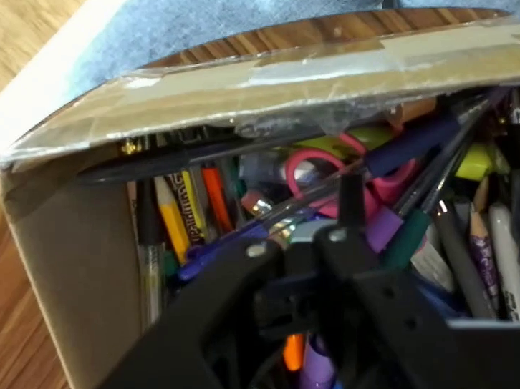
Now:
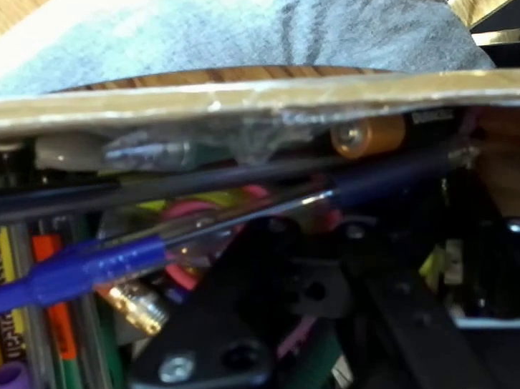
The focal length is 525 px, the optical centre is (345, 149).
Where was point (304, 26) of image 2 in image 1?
out of view
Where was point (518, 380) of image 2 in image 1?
on the gripper
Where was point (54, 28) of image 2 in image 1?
out of view
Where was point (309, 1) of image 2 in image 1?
out of view
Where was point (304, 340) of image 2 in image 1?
on the gripper
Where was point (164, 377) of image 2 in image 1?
on the gripper
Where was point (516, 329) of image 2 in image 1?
on the gripper
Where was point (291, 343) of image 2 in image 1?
on the gripper
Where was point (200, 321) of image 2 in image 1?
on the gripper
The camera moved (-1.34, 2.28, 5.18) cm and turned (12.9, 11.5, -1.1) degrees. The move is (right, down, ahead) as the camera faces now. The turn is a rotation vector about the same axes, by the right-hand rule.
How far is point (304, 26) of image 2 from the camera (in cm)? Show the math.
Same point in image 1: out of view, so can't triangulate
Depth ≈ 67.4 cm
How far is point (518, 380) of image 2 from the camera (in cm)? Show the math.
Same point in image 1: it moves with the camera, so can't triangulate
Depth ≈ 8.3 cm
